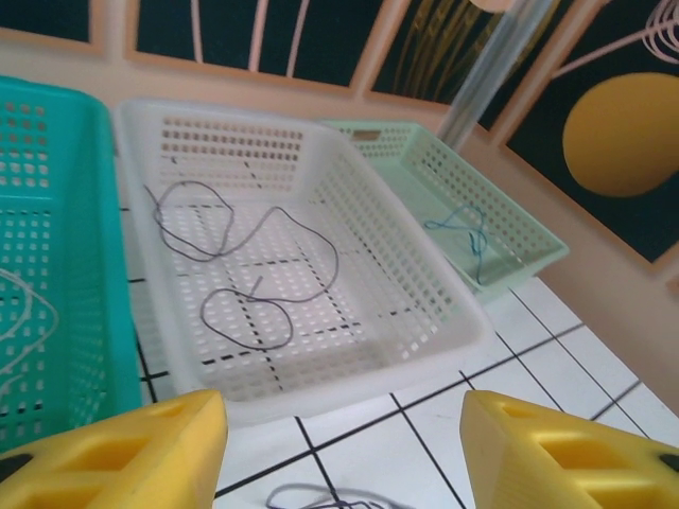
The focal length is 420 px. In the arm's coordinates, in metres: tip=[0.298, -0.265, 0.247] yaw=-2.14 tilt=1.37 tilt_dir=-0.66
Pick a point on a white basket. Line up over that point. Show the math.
White basket: at (399, 320)
Spot straight below the gripper: below the image
Offset right in the image ~ 0.150 m
Offset up in the image ~ 0.250 m
Image right, in the arm's axes = (cos(yaw), sin(yaw)) = (cos(-2.14), sin(-2.14)) = (-0.539, -0.842)
Image up, in the arm's axes = (-sin(yaw), cos(yaw)) = (0.842, -0.539)
Move = offset right * image right + offset up * image up = 0.150 * (-0.539, -0.842) + 0.250 * (0.842, -0.539) = (0.130, -0.261) m
New position = tip + move = (0.298, -0.265) + (0.130, -0.261) = (0.428, -0.526) m
Distance to move = sqrt(0.130**2 + (-0.261)**2) = 0.292 m
Lined up before moving (within 0.02 m)? 0.292 >= 0.02, so no
